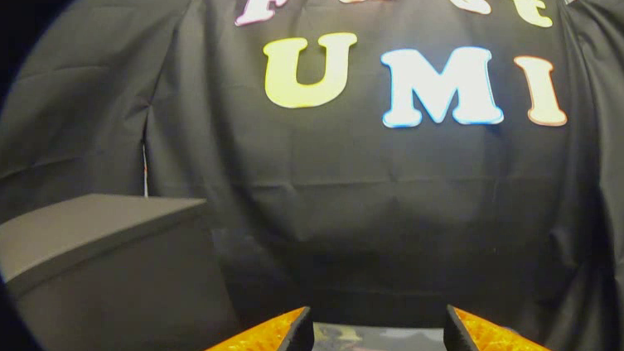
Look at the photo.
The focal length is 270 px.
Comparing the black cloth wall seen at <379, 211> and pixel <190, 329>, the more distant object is the black cloth wall seen at <379, 211>.
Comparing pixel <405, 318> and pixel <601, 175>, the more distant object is pixel <405, 318>.
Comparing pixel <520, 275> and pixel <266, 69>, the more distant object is pixel <266, 69>.
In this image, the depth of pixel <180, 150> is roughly 92.2 centimeters.
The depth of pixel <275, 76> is 88.4 centimeters.
